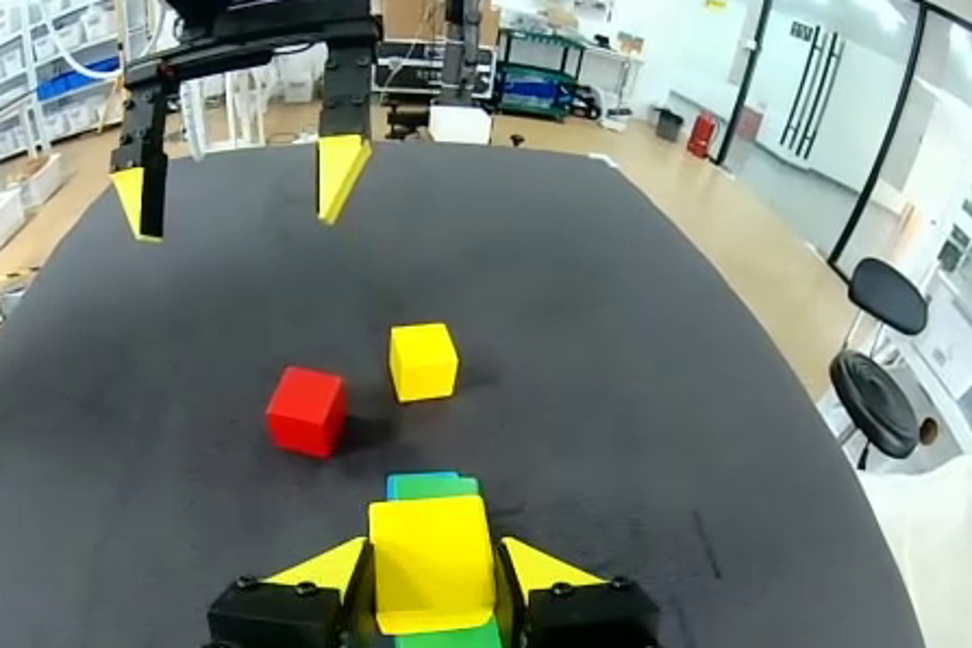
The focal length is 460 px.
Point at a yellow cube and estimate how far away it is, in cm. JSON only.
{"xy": [425, 362], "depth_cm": 23.7}
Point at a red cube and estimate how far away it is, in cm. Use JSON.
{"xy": [309, 399], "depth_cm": 21.0}
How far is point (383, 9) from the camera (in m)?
2.613
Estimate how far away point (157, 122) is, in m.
0.167
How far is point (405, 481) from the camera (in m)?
0.154
